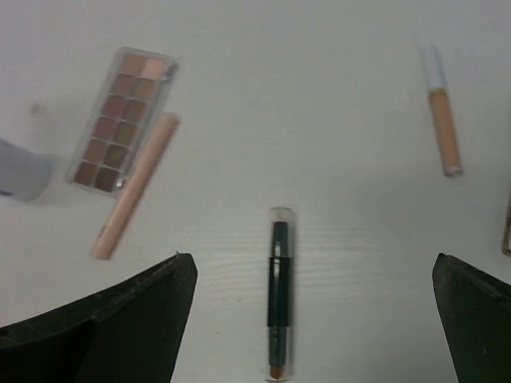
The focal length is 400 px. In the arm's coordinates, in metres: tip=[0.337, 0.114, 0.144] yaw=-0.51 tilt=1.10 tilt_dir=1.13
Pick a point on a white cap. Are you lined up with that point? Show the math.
White cap: at (433, 69)
Where the gripper would land, going straight down: (341, 283)
Error right in the image: about 0.074 m
Error up in the image: about 0.161 m
Image right, in the arm's axes = (cos(yaw), sin(yaw)) = (cos(-0.51), sin(-0.51)) = (0.873, -0.488)
Image up, in the arm's axes = (-sin(yaw), cos(yaw)) = (0.488, 0.873)
Move = error right * image right + error up * image up = 0.074 * (0.873, -0.488) + 0.161 * (0.488, 0.873) = (0.143, 0.104) m
Goal = tip + move = (0.337, 0.114) + (0.143, 0.104) = (0.480, 0.218) m
Length of the move = sqrt(0.143^2 + 0.104^2) = 0.177 m
Lined up (within 0.02 m)? 0.177 >= 0.02, so no
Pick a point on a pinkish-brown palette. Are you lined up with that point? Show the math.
Pinkish-brown palette: at (123, 120)
Where the gripper would land, going straight down: (341, 283)
Error right in the image: about -0.182 m
Error up in the image: about 0.137 m
Image right, in the arm's axes = (cos(yaw), sin(yaw)) = (cos(-0.51), sin(-0.51)) = (0.873, -0.488)
Image up, in the arm's axes = (-sin(yaw), cos(yaw)) = (0.488, 0.873)
Move = error right * image right + error up * image up = -0.182 * (0.873, -0.488) + 0.137 * (0.488, 0.873) = (-0.092, 0.208) m
Goal = tip + move = (0.337, 0.114) + (-0.092, 0.208) = (0.245, 0.322) m
Length of the move = sqrt((-0.092)^2 + 0.208^2) = 0.227 m
Lined up (within 0.02 m)? 0.227 >= 0.02, so no
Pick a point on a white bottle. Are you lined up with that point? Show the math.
White bottle: at (11, 168)
Where the gripper would land, going straight down: (341, 283)
Error right in the image: about -0.252 m
Error up in the image: about 0.087 m
Image right, in the arm's axes = (cos(yaw), sin(yaw)) = (cos(-0.51), sin(-0.51)) = (0.873, -0.488)
Image up, in the arm's axes = (-sin(yaw), cos(yaw)) = (0.488, 0.873)
Move = error right * image right + error up * image up = -0.252 * (0.873, -0.488) + 0.087 * (0.488, 0.873) = (-0.178, 0.199) m
Goal = tip + move = (0.337, 0.114) + (-0.178, 0.199) = (0.159, 0.313) m
Length of the move = sqrt((-0.178)^2 + 0.199^2) = 0.267 m
Lined up (within 0.02 m)? 0.267 >= 0.02, so no
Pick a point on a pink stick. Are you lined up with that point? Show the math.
Pink stick: at (136, 184)
Where the gripper would land, going straight down: (341, 283)
Error right in the image: about -0.163 m
Error up in the image: about 0.078 m
Image right, in the arm's axes = (cos(yaw), sin(yaw)) = (cos(-0.51), sin(-0.51)) = (0.873, -0.488)
Image up, in the arm's axes = (-sin(yaw), cos(yaw)) = (0.488, 0.873)
Move = error right * image right + error up * image up = -0.163 * (0.873, -0.488) + 0.078 * (0.488, 0.873) = (-0.104, 0.148) m
Goal = tip + move = (0.337, 0.114) + (-0.104, 0.148) = (0.233, 0.262) m
Length of the move = sqrt((-0.104)^2 + 0.148^2) = 0.181 m
Lined up (within 0.02 m)? 0.181 >= 0.02, so no
